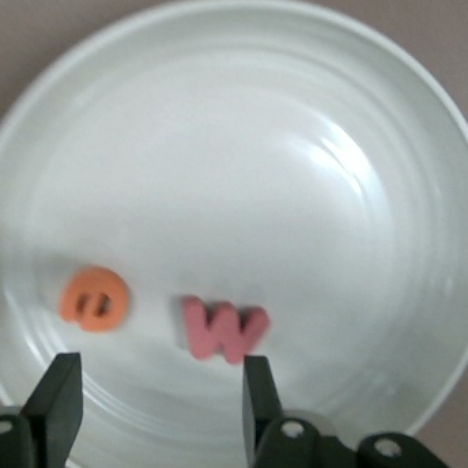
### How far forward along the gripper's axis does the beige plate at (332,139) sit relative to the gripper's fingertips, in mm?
49

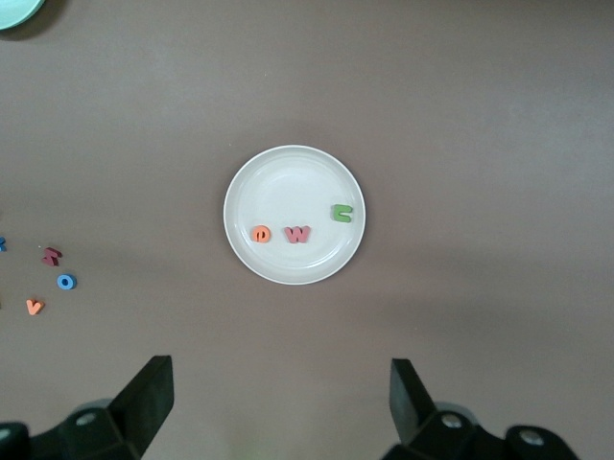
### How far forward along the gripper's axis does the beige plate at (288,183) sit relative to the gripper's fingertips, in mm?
376

